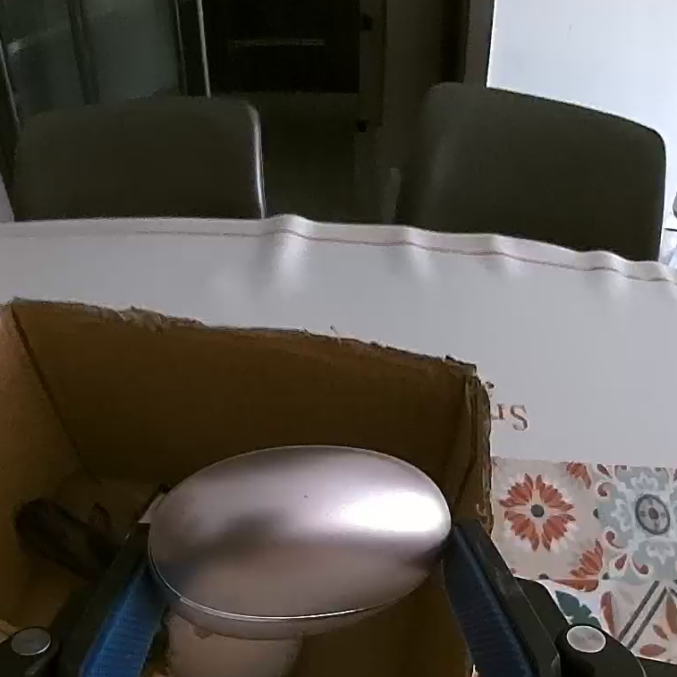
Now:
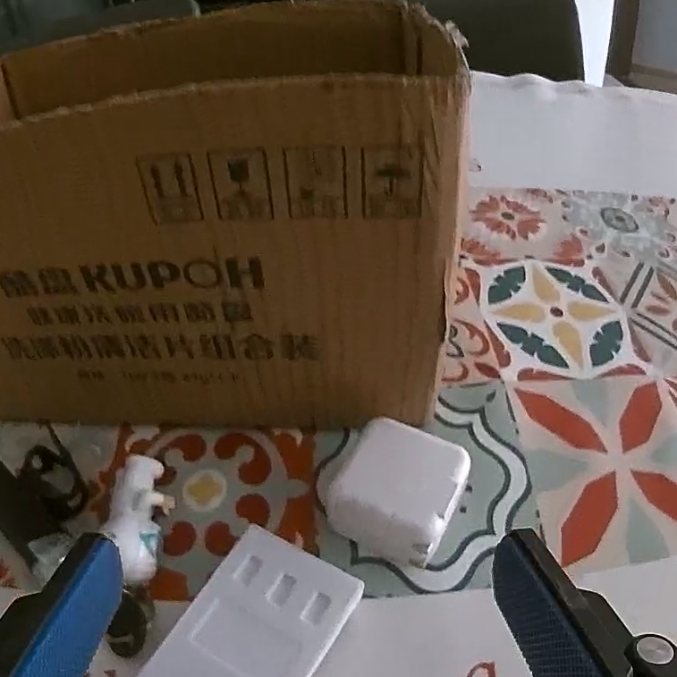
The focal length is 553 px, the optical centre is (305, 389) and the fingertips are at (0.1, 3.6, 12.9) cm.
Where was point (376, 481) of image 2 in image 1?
out of view
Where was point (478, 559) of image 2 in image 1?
out of view
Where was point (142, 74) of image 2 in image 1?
[161, 370]
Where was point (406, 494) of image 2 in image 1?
out of view
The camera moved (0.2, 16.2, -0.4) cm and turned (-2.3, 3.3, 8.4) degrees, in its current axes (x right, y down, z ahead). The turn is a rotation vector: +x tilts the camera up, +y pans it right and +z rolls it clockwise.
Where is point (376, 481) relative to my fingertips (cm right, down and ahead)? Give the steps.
In image 1: out of view, so can't triangulate
Depth by eye ≈ 19.1 cm
Right of the camera = (x - centre x) · depth / focal length = (376 - 305) · 19.1 / 553 = 2.5 cm
Down from the camera = (y - centre y) · depth / focal length = (481 - 389) · 19.1 / 553 = 3.2 cm
Offset = (right, down, depth) - fingertips = (2.5, 3.2, 19.1) - (0.1, 3.6, 12.9) = (2.4, -0.4, 6.2) cm
Between the fingers? no
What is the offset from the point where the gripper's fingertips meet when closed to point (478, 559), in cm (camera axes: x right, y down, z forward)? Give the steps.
In image 1: out of view, so can't triangulate
Depth by eye ≈ 19.6 cm
Right of the camera ≈ 6.6 cm
Down from the camera ≈ 6.4 cm
Offset = (right, down, depth) - fingertips = (6.6, 6.4, 19.6) - (0.1, 3.6, 12.9) = (6.5, 2.8, 6.7) cm
Between the fingers? no
